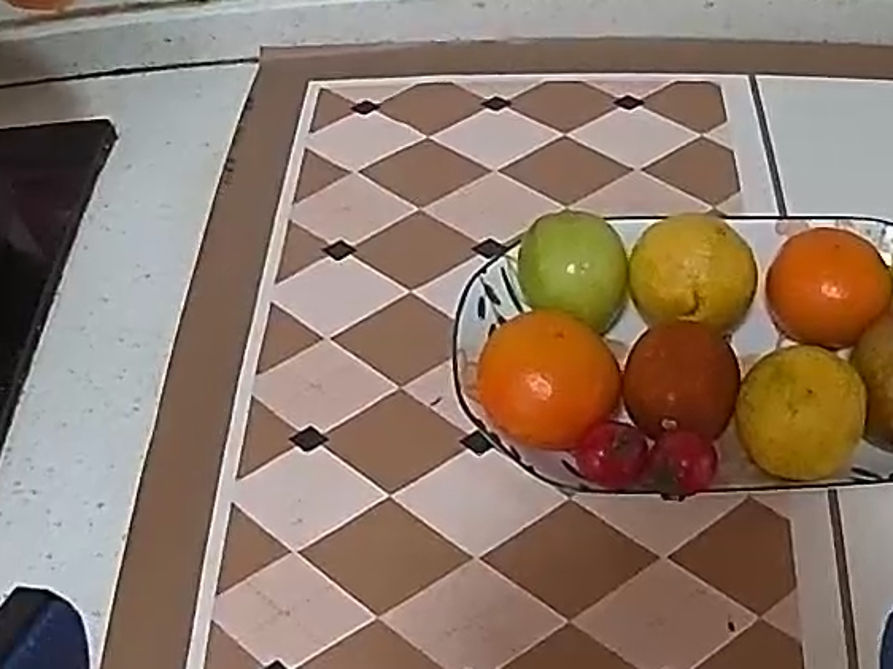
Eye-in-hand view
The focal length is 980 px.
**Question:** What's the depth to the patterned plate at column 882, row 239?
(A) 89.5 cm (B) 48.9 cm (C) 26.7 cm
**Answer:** B

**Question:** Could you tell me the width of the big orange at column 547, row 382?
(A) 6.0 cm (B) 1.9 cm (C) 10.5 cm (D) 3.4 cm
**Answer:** A

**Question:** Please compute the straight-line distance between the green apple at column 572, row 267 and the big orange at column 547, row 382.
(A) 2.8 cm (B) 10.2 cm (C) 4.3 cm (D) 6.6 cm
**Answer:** D

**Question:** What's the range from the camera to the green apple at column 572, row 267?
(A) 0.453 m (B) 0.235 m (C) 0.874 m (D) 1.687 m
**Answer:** A

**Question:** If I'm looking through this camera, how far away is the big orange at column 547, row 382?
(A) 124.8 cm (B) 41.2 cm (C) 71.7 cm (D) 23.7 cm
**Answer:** B

